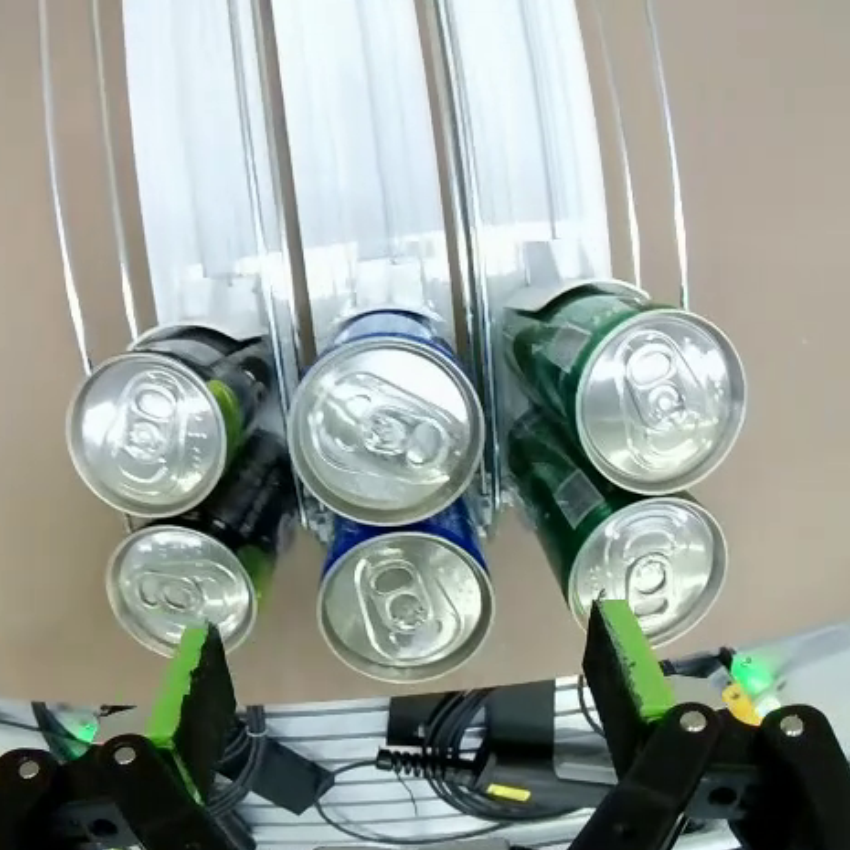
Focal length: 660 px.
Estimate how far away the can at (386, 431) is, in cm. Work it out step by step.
True size ≈ 5.1 cm
Endpoints: (333, 345), (436, 511)
Size in pixels = sqrt((436 - 333)^2 + (511 - 345)^2) = 195 px
Distance from the camera = focal length * true size / size in pixels = 660 * 5.1 / 195 = 17.3 cm
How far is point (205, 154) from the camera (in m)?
0.277
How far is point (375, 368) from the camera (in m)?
0.168
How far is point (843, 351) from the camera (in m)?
0.292
